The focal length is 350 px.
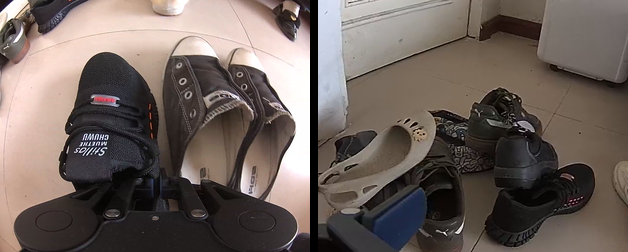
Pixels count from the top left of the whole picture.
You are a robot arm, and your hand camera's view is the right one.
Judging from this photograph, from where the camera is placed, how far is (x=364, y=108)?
960 millimetres

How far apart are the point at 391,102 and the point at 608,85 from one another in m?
0.761

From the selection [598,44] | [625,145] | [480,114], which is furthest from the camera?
[598,44]

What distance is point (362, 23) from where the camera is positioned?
103.9 cm

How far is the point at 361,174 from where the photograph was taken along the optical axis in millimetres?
584

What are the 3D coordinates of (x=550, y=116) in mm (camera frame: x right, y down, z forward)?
(223, -27, 1000)

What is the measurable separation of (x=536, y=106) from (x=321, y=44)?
0.635 meters

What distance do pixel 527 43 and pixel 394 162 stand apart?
1.046 metres

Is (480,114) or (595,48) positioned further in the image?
(595,48)

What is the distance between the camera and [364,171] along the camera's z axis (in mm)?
589

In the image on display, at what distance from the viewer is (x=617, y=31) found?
104.6cm

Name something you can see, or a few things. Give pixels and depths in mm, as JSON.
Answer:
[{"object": "cream perforated clog", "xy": [376, 161], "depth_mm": 612}, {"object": "olive suede trainer", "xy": [442, 208], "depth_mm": 584}, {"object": "matching black knit sneaker", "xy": [541, 206], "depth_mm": 588}, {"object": "chunky black shoe", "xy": [524, 159], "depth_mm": 604}]

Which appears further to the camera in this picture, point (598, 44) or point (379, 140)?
point (598, 44)

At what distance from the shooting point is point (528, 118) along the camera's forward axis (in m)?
0.812

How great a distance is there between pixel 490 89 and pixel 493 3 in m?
0.540

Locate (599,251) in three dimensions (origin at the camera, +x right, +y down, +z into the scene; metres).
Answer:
(0.225, 0.236, 0.592)

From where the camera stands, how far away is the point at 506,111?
764 mm

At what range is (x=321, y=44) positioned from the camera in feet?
2.325
